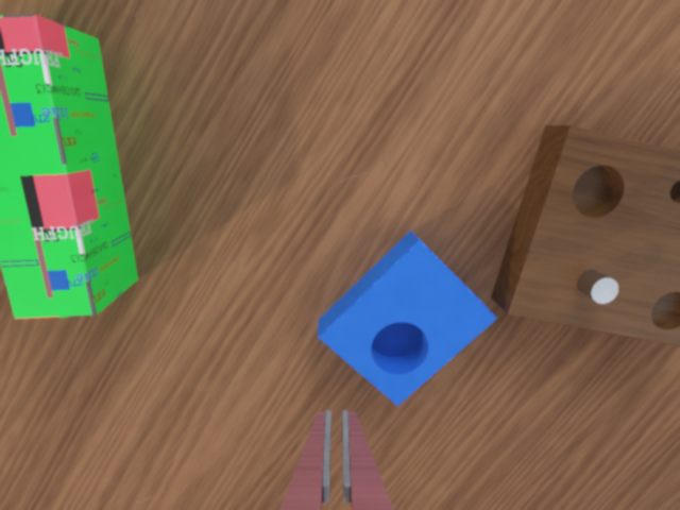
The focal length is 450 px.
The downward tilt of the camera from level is 74°.
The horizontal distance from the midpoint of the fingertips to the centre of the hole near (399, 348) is 0.030 m.
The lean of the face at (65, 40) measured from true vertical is 0°.
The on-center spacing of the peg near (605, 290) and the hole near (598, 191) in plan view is 0.039 m.
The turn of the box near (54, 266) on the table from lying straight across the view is 88°.
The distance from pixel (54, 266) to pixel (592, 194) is 0.215 m.
